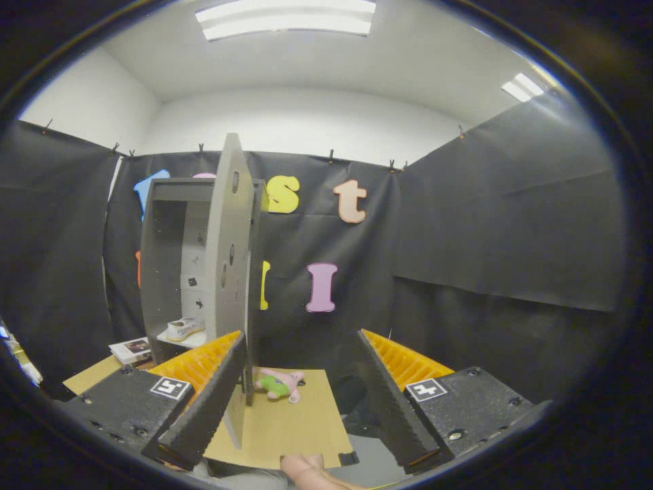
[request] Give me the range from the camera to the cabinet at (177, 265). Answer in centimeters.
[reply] The estimated depth of the cabinet at (177, 265) from the camera is 77.3 centimeters.
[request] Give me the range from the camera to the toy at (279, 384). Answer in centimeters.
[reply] The estimated depth of the toy at (279, 384) from the camera is 74.2 centimeters.
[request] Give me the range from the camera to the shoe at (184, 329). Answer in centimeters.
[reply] The estimated depth of the shoe at (184, 329) from the camera is 61.9 centimeters.
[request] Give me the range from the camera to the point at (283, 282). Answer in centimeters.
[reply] The estimated depth of the point at (283, 282) from the camera is 113.7 centimeters.
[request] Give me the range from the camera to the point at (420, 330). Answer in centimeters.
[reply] The estimated depth of the point at (420, 330) from the camera is 94.8 centimeters.
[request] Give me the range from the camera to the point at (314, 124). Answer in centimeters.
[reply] The estimated depth of the point at (314, 124) from the camera is 128.6 centimeters.
